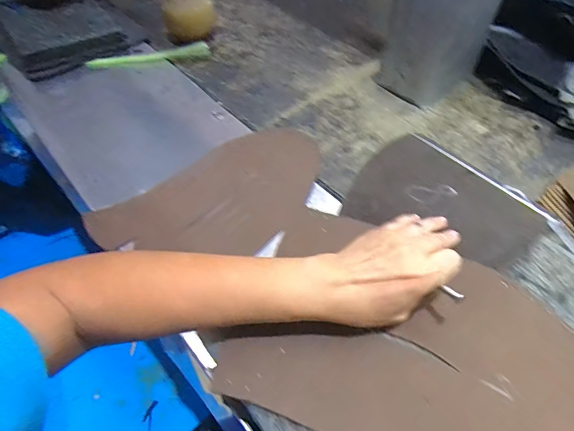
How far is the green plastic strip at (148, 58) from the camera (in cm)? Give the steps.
Edges: (86, 65), (209, 48)
True size ≈ 21.8 cm
Apparent size = √((209 − 86)² + (65 − 48)²) = 124 px
Focal length ≈ 400 px
Distance = focal length × true size ÷ apparent size = 400 × 21.8 ÷ 124 = 70.3 cm
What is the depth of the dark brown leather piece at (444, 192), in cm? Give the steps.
Edges: (362, 167), (545, 232)
True size ≈ 18.3 cm
Apparent size = √((545 − 362)² + (232 − 167)²) = 194 px
Distance = focal length × true size ÷ apparent size = 400 × 18.3 ÷ 194 = 37.7 cm
